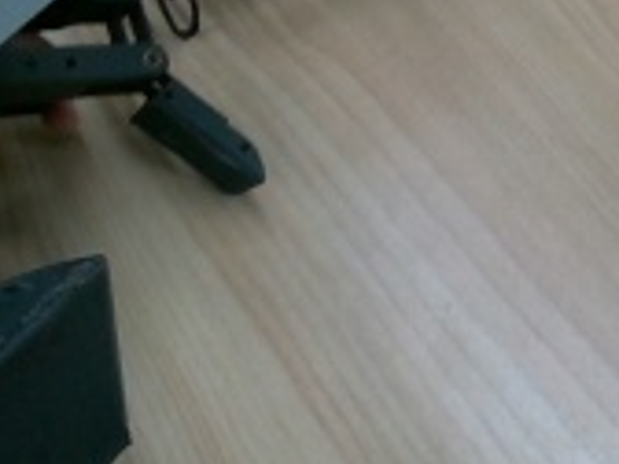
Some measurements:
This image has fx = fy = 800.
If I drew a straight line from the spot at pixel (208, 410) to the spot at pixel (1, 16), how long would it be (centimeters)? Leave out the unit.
11.6
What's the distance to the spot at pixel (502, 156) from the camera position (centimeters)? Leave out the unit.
25.5
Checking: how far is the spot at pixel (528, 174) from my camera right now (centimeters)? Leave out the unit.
24.9
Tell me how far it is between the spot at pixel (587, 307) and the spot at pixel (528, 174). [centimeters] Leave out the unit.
4.9
